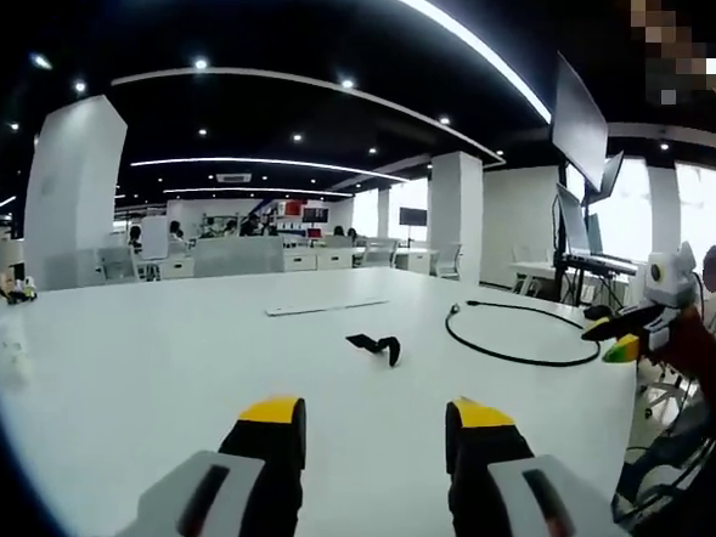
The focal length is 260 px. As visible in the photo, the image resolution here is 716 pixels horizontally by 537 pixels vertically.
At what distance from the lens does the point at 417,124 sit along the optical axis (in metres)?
3.53

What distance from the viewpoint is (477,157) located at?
172.77 inches

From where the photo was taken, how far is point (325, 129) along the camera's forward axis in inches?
149.89

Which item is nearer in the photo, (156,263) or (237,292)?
(237,292)

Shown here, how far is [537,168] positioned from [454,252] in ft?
9.29

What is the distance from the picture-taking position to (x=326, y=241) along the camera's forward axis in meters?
4.46

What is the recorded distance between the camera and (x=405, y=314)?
536mm

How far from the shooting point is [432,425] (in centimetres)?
19.2

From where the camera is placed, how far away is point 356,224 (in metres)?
6.34

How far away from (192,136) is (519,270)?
16.536 feet

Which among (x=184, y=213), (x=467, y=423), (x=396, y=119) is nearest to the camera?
(x=467, y=423)

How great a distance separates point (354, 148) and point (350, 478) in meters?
5.17

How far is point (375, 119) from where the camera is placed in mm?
3468

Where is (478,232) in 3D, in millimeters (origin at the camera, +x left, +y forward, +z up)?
(-2303, 4500, 706)

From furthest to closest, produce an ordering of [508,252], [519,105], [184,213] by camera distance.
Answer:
1. [184,213]
2. [508,252]
3. [519,105]

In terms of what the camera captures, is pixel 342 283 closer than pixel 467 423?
No

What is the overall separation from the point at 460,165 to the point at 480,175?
62.6 centimetres

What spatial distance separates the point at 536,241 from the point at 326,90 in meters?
4.46

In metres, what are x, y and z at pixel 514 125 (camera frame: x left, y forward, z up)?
(-2.363, 2.922, 2.228)

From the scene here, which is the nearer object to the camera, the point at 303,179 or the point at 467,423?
the point at 467,423

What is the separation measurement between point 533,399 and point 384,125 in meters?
4.26

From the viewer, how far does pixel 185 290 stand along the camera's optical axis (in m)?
0.66

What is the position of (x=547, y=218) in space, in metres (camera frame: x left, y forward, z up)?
(-3.595, 3.828, 1.005)
